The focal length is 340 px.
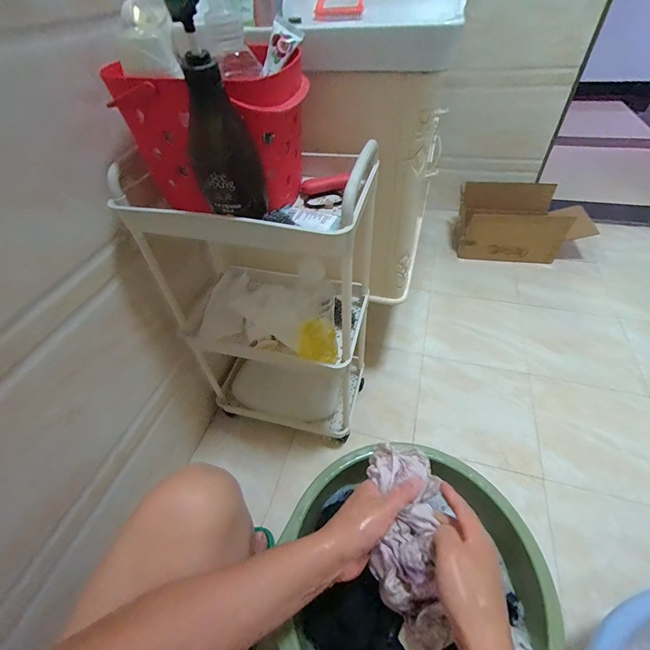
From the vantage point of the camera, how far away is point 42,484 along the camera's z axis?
0.490 m

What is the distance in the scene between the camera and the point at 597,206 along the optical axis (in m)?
1.424

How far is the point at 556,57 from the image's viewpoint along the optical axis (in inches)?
42.57

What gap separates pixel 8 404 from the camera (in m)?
0.432

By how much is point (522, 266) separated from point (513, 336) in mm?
338

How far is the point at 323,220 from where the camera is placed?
1.585 feet

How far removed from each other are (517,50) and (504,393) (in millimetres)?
1109

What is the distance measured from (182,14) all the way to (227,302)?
0.516 meters

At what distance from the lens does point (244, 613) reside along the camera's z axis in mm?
297

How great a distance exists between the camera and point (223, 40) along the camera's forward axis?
0.379 m

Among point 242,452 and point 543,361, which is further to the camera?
point 543,361

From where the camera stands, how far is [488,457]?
0.809 meters

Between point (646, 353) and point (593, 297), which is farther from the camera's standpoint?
point (593, 297)

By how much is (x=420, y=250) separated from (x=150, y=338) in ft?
3.257

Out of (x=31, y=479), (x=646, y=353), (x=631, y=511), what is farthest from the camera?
(x=646, y=353)

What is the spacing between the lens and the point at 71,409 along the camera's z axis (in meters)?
0.528

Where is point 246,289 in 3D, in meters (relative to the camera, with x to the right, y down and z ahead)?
(-0.181, -0.083, 0.775)

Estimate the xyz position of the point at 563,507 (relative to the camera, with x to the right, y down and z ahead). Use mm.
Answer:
(522, 399, 733)

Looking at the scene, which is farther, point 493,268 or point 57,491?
point 493,268

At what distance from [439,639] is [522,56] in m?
1.520

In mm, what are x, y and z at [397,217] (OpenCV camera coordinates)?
(133, -198, 620)

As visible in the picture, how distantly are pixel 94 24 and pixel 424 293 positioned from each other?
3.312 feet

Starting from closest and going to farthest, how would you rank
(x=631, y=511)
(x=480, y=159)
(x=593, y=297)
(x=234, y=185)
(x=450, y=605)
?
1. (x=450, y=605)
2. (x=234, y=185)
3. (x=631, y=511)
4. (x=593, y=297)
5. (x=480, y=159)
